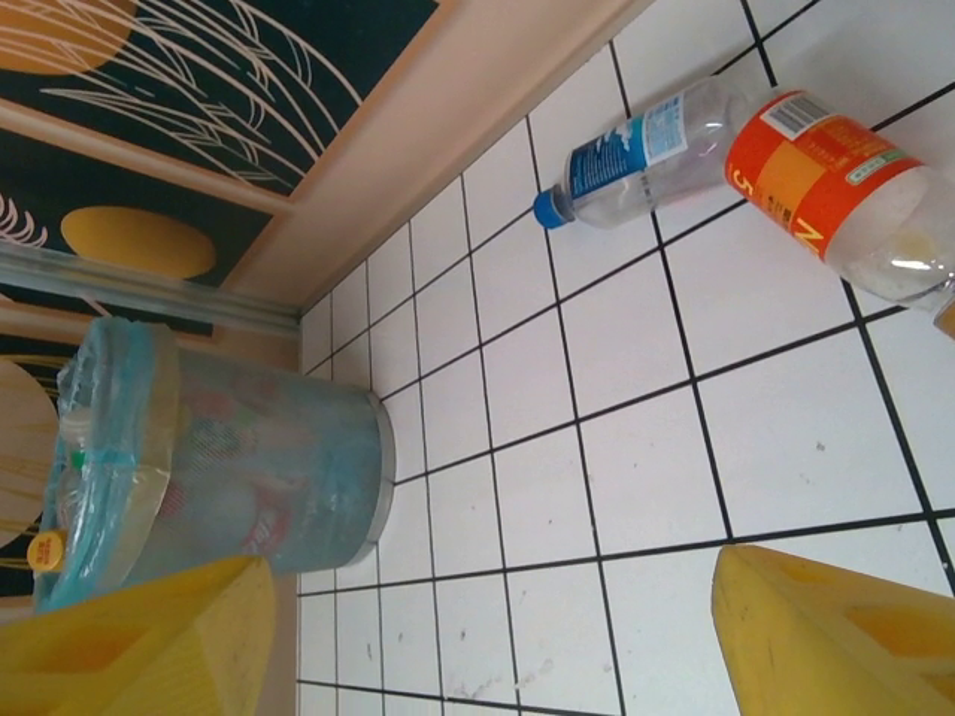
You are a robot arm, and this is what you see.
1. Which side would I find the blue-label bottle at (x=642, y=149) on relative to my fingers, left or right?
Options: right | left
right
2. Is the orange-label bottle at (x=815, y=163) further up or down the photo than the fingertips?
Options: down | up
up
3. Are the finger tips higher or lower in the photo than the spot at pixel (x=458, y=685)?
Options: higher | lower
higher
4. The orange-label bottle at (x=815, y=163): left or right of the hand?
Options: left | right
right
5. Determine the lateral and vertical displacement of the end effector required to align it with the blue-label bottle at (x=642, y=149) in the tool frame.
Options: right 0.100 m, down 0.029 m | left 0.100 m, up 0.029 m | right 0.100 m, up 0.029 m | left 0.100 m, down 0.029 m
right 0.100 m, up 0.029 m
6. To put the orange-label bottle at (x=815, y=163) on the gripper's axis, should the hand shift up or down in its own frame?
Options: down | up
up
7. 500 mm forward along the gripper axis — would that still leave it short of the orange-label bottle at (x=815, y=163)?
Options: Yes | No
No
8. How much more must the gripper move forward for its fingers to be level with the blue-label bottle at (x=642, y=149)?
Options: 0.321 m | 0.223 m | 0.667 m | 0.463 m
0.321 m
